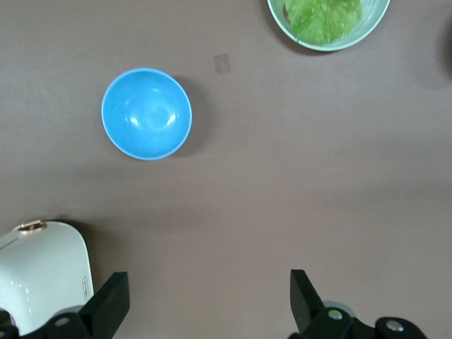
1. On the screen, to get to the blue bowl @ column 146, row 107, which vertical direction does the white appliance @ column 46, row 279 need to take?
up
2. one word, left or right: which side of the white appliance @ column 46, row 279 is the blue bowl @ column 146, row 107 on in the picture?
right
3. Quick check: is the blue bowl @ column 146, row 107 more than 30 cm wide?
No
